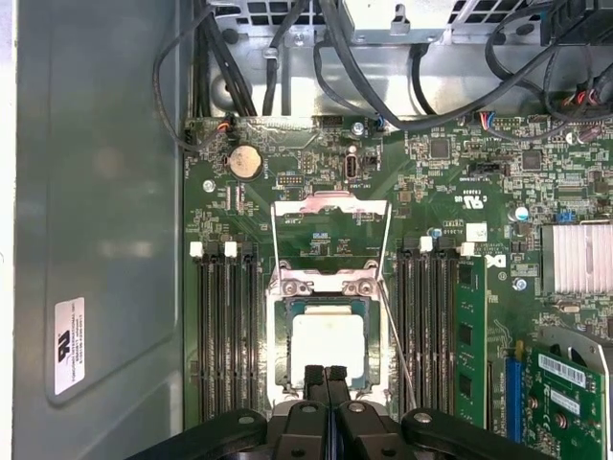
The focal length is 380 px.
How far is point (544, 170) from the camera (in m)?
0.24
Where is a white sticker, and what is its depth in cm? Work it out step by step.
Location: (69, 344)
Endpoints: (68, 301), (70, 386)
Size in the image = sqrt((70 - 68)**2 + (386 - 301)**2) = 85 px
Actual size ~ 3.0 cm
Depth = focal length * actual size / size in the image = 380 * 3.0 / 85 = 13.4 cm
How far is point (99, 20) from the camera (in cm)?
14.0
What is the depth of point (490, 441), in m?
0.10
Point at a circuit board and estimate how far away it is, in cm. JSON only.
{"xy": [465, 192], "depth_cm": 23.9}
